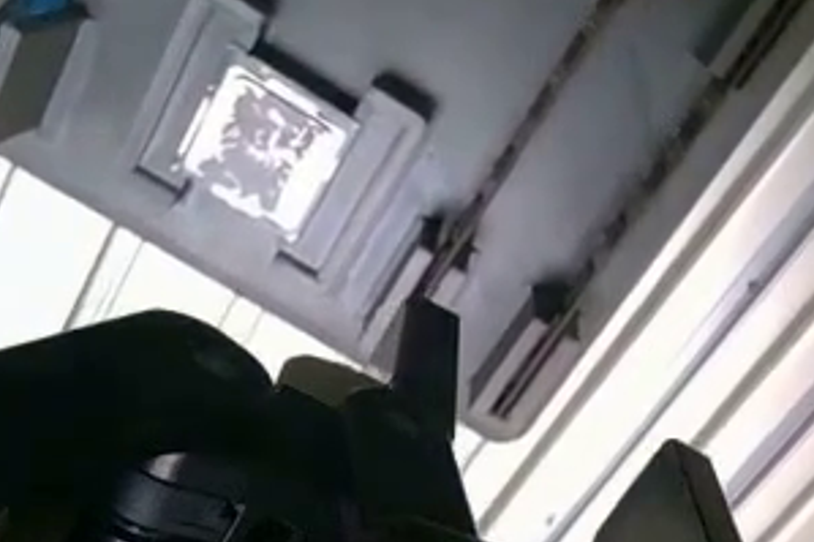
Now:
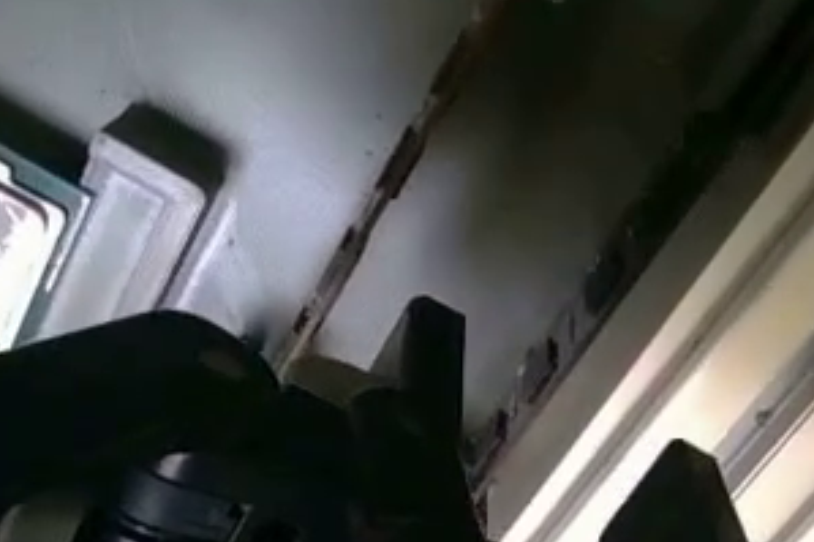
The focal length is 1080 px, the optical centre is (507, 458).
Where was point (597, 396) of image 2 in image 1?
[646, 259]
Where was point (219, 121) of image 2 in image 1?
[430, 85]
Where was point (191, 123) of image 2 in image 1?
[415, 86]
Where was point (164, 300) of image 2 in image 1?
[387, 194]
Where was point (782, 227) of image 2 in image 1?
[761, 155]
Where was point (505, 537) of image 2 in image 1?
[584, 360]
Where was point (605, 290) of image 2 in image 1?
[654, 185]
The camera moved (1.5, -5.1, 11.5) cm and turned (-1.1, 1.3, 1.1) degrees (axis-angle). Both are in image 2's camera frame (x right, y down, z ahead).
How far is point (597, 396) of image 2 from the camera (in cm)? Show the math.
Same point in image 1: (646, 259)
Lens distortion: small
With the camera's turn undone = (646, 259) rotated by (1.1, -1.3, -1.1) degrees = (618, 236)
Shift in y = 236 - 396 = -160 px
Pixels from centre = 236 - 458 = -222 px
Depth = (focal length * move down - pixels from centre * move ahead) / shift = (1080 * (-5.1) - (-222) * 11.5) / (-160) = (-5508 - (-2553)) / (-160) = -2955 / (-160) = 18.5 cm
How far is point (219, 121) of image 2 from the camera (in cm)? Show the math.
Same point in image 1: (430, 85)
Lens distortion: small
With the camera's turn undone = (430, 85) rotated by (1.1, -1.3, -1.1) degrees = (397, 63)
Shift in x = 397 - 219 = 178 px
Pixels from centre = 397 - 507 = -110 px
Depth = (focal length * move right - pixels from centre * move ahead) / shift = (1080 * 1.5 - (-110) * 11.5) / 178 = (1620 - (-1265)) / 178 = 2885 / 178 = 16.2 cm
